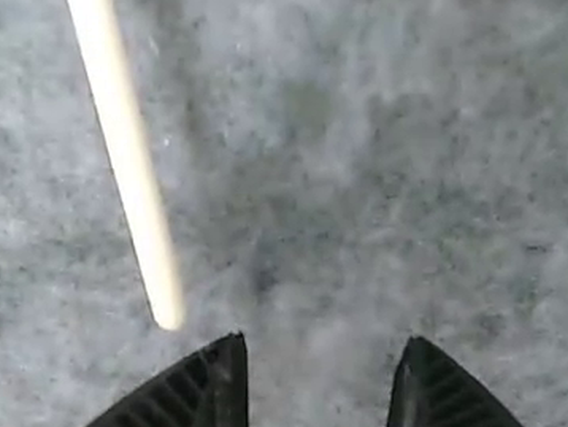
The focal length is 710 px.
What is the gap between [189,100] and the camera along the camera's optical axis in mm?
116

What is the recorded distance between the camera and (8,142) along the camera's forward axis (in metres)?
0.12

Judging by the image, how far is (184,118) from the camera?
117mm

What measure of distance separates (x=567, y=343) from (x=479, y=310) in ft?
0.06

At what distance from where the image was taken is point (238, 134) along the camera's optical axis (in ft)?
0.38

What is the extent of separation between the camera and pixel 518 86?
0.365ft

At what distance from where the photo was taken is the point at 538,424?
0.13 m

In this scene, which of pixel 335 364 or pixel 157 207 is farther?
pixel 335 364

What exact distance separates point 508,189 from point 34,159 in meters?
0.08

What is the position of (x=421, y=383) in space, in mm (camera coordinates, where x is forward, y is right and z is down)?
(111, 22, 27)

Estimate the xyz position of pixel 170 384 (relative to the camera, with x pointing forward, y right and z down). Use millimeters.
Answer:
(109, -17, 26)

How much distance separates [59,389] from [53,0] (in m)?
0.07

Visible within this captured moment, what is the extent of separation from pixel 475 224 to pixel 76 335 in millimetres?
74

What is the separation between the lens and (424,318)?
12.6 centimetres

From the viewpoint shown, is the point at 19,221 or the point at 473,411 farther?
the point at 19,221

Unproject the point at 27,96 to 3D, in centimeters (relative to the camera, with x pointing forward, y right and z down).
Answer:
(11.7, -4.1, -1.9)

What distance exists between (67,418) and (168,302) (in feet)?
0.14

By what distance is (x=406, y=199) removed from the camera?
0.388 ft

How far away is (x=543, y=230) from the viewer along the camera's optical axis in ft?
0.39

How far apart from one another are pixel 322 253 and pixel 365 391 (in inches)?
1.15
